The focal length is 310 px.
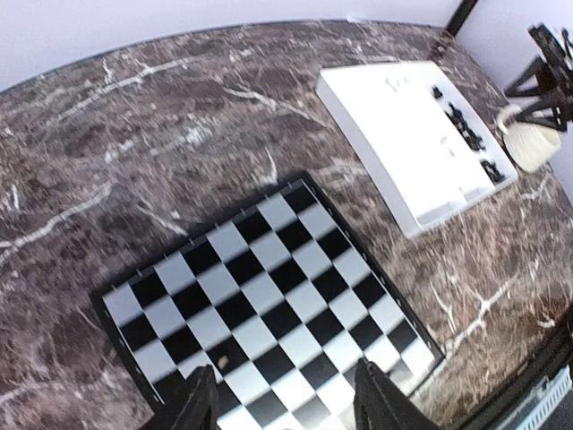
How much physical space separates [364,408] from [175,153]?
1.159ft

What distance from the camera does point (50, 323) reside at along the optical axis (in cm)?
25.9

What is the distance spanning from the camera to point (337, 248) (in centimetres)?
32.7

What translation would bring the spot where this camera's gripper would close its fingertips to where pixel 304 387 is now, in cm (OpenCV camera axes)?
(2.2, 11.0, 17.1)

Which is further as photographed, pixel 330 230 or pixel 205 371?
pixel 330 230

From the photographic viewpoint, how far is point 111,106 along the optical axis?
382 millimetres

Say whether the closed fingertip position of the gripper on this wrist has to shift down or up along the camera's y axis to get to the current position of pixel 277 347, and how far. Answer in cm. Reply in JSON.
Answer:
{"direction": "down", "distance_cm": 7.1}

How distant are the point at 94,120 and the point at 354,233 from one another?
0.38 meters

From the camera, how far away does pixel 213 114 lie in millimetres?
397

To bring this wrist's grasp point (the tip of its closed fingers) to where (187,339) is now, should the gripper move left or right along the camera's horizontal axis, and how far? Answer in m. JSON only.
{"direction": "left", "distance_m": 0.089}

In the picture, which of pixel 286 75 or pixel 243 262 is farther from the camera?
pixel 286 75

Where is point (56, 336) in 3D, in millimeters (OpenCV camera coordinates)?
(-241, 130, 256)

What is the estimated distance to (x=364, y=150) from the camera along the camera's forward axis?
38.4 centimetres

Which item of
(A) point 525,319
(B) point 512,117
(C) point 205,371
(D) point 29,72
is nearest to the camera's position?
(C) point 205,371

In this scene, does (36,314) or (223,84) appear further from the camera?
(223,84)

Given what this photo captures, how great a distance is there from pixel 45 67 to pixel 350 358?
0.67m

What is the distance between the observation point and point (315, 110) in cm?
42.6

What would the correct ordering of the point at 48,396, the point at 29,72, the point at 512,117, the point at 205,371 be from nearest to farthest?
the point at 205,371 → the point at 48,396 → the point at 29,72 → the point at 512,117

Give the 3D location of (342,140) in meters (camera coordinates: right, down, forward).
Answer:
(0.088, -0.105, 0.410)

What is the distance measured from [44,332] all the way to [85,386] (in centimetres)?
7.6

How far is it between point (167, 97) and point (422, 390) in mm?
504

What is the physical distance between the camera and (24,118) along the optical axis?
354mm

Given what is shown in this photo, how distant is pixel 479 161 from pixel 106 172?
0.56 meters

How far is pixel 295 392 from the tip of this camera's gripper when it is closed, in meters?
0.20

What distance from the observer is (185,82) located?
0.41 m

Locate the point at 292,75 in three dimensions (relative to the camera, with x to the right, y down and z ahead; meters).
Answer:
(0.021, -0.221, 0.450)

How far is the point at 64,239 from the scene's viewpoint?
11.78 inches
